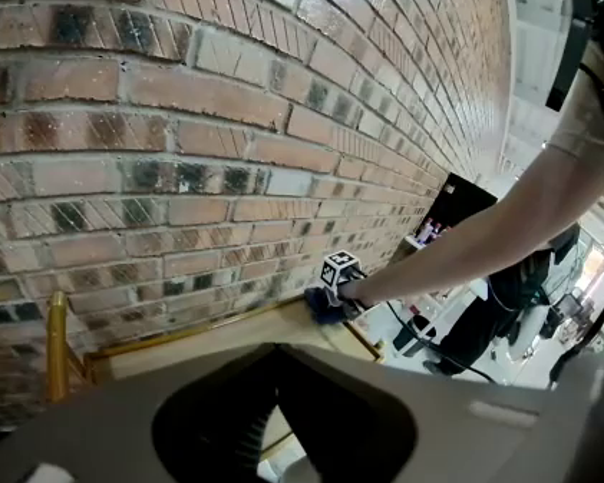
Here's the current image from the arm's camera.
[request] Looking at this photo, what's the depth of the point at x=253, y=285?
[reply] 56.4 centimetres
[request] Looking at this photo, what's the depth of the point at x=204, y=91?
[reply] 22.4 centimetres
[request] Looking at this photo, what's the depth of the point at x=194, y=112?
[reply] 23.3 centimetres
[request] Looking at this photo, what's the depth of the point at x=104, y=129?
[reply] 17.0 centimetres
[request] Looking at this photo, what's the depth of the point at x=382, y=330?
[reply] 147.9 centimetres
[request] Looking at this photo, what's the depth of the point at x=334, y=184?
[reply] 52.6 centimetres
